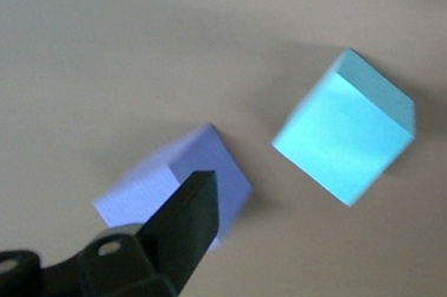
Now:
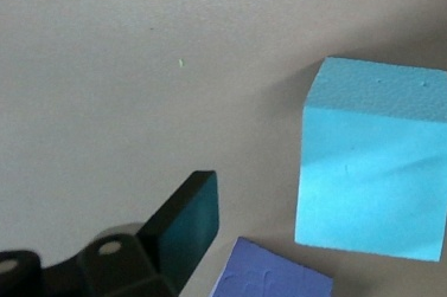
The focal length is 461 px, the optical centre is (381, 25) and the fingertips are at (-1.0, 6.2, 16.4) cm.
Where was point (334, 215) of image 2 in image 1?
[306, 143]
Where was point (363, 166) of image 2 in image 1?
[341, 124]
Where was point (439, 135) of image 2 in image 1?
[397, 133]
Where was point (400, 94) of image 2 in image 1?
[384, 97]
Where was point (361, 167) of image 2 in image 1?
[339, 124]
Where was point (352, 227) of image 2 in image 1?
[312, 157]
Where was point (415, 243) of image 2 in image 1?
[343, 188]
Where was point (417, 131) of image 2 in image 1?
[386, 125]
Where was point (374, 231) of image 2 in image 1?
[323, 167]
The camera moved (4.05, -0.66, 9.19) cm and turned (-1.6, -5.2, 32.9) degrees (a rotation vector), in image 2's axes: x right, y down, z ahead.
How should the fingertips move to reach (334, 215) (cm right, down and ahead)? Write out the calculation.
Same point in image 1: (306, 143)
Lens distortion: small
With the camera's turn undone = (306, 143) rotated by (1.6, 5.2, -32.9) degrees = (418, 140)
Shift in x = 418 - 334 = 84 px
Pixels from centre = 418 - 381 = 37 px
Depth = (focal length * move right - pixels from centre * move ahead) / shift = (461 * 4.05 - 37 * 9.19) / 84 = (1867.05 - 340.03) / 84 = 1527.02 / 84 = 18.2 cm
Right of the camera = (x - centre x) * depth / focal length = (334 - 381) * 18.2 / 461 = -1.9 cm
Down from the camera = (y - centre y) * depth / focal length = (215 - 25) * 18.2 / 461 = 7.5 cm
Offset = (right, down, depth) - fingertips = (-1.9, 7.5, 18.2) - (-1.0, 6.2, 16.4) = (-0.9, 1.3, 1.8) cm
Would closing now pinch that exact spot? no
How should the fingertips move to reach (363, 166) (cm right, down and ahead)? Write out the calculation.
Same point in image 1: (341, 124)
Lens distortion: small
With the camera's turn undone = (341, 124) rotated by (1.6, 5.2, -32.9) degrees = (437, 106)
Shift in x = 437 - 363 = 74 px
Pixels from centre = 437 - 381 = 56 px
Depth = (focal length * move right - pixels from centre * move ahead) / shift = (461 * 4.05 - 56 * 9.19) / 74 = (1867.05 - 514.64) / 74 = 1352.41 / 74 = 18.3 cm
Right of the camera = (x - centre x) * depth / focal length = (363 - 381) * 18.3 / 461 = -0.7 cm
Down from the camera = (y - centre y) * depth / focal length = (166 - 25) * 18.3 / 461 = 5.6 cm
Offset = (right, down, depth) - fingertips = (-0.7, 5.6, 18.3) - (-1.0, 6.2, 16.4) = (0.3, -0.6, 1.9) cm
Would closing now pinch that exact spot? no
